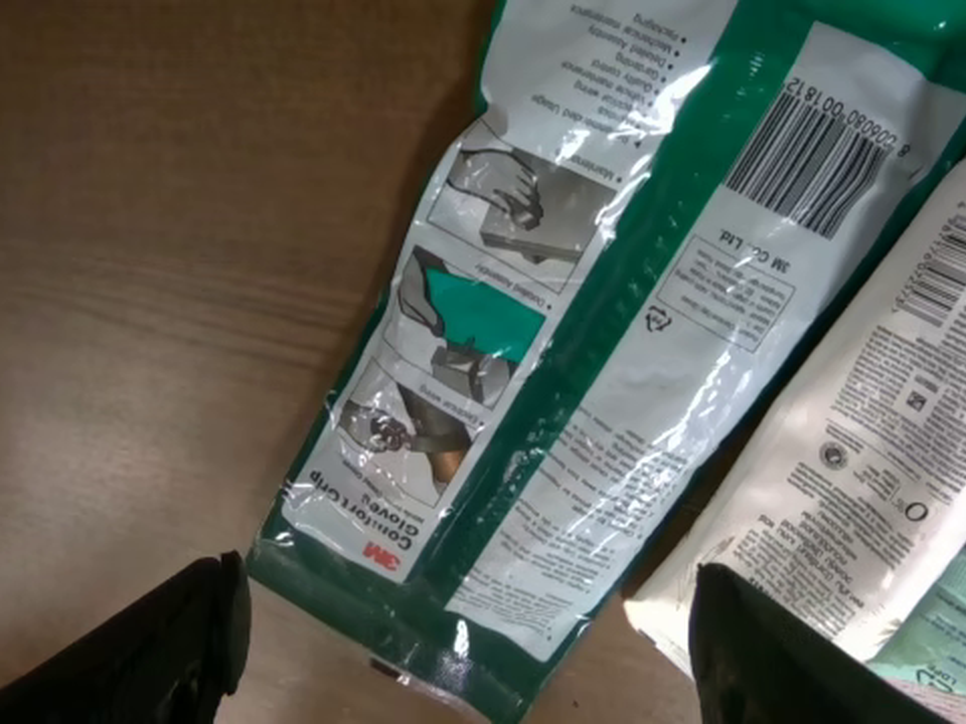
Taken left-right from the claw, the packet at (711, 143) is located 73 mm right.
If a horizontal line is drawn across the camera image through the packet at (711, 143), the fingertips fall below it.
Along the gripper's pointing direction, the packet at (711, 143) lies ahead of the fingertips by 123 mm.
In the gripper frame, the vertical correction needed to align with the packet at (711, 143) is 50 mm up.
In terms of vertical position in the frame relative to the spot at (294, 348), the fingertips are further down.
